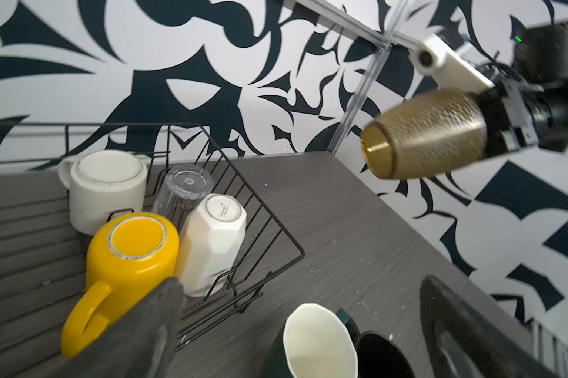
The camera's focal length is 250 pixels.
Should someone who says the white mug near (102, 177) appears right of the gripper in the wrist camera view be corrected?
Yes.
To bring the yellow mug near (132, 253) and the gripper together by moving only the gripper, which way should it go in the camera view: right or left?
Left.
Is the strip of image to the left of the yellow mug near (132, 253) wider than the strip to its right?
No.
